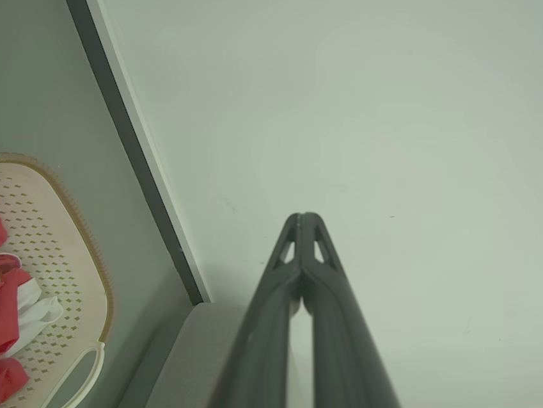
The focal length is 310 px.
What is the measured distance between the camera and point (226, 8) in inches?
21.51

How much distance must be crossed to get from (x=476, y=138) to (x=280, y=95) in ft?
1.287

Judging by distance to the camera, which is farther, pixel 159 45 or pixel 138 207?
pixel 138 207

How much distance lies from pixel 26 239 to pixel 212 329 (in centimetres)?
47.2

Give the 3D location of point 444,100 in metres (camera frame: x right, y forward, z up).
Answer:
(0.322, 0.554, 0.193)

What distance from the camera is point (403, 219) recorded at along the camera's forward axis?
66.8 centimetres

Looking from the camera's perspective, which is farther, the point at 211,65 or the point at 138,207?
the point at 138,207

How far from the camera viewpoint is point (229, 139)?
66.1 cm

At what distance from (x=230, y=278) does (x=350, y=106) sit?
53.9 cm

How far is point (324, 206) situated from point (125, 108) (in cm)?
46.3

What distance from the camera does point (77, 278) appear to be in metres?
0.454

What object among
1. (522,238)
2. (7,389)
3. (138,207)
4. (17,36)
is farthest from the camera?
(138,207)

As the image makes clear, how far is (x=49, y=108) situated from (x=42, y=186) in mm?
259

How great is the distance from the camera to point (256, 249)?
2.600 feet

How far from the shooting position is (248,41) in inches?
22.28

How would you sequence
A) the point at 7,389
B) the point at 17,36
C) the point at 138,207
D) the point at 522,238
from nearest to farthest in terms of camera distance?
the point at 7,389
the point at 17,36
the point at 522,238
the point at 138,207

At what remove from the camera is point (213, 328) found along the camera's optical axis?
0.772 m

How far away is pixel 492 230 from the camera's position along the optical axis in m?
0.616

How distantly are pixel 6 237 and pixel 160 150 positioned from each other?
33.5cm

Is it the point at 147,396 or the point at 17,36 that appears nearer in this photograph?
the point at 17,36

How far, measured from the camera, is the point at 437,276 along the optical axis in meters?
0.688

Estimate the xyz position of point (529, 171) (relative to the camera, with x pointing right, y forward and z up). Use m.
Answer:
(0.517, 0.570, 0.066)

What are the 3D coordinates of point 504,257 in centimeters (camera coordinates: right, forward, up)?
(52.0, 63.7, -12.0)
